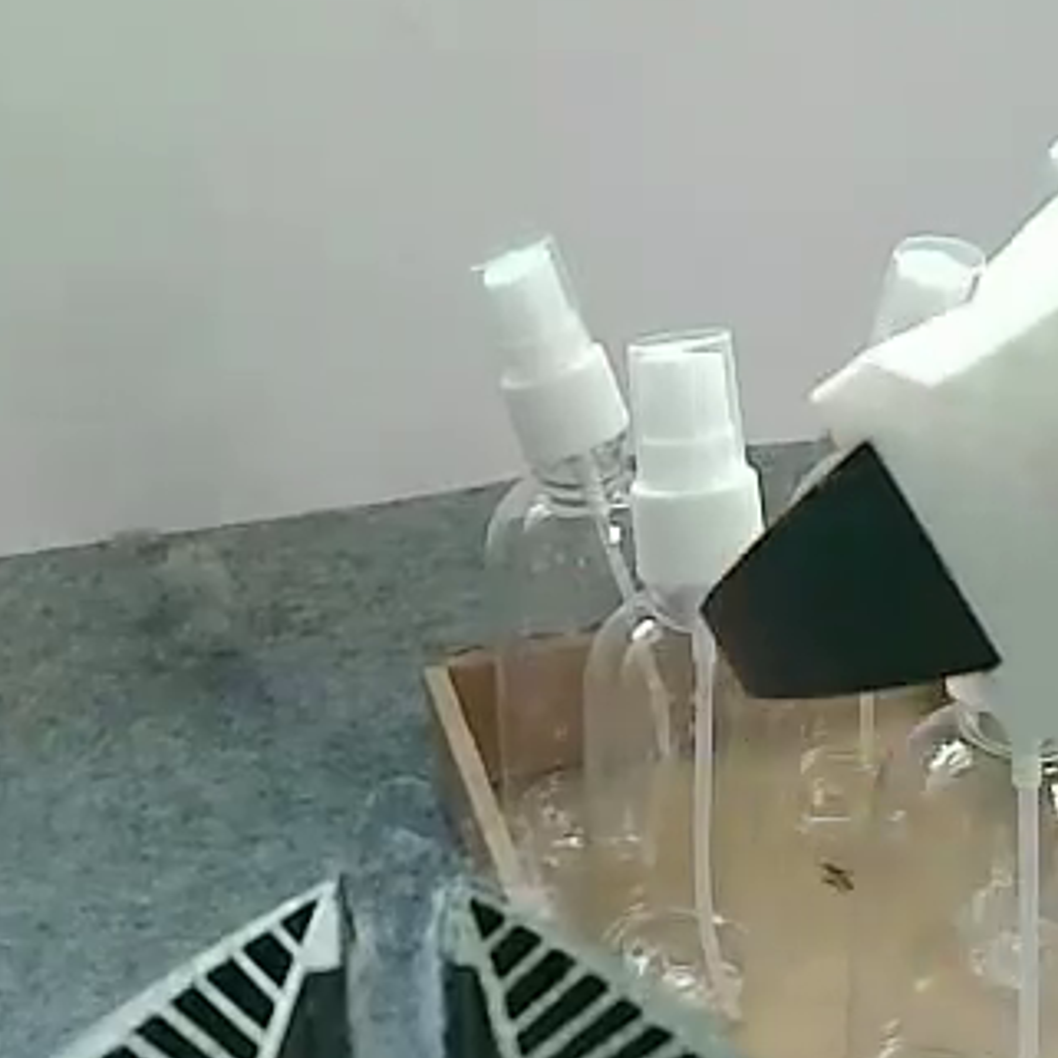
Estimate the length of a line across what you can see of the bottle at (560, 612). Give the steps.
True size ≈ 14.8 cm
Edges: (552, 242), (567, 901)
Apparent size = √((567 - 552)² + (901 - 242)²) = 659 px
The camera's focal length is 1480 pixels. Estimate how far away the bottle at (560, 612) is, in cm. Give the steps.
Distance = focal length × true size / apparent size = 1480 × 14.8 / 659 = 33.2 cm
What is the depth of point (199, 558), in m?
0.485
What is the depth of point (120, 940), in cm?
34.9
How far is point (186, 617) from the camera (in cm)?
46.0
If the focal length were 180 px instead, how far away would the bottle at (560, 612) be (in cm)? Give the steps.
Distance = focal length × true size / apparent size = 180 × 14.8 / 659 = 4.0 cm
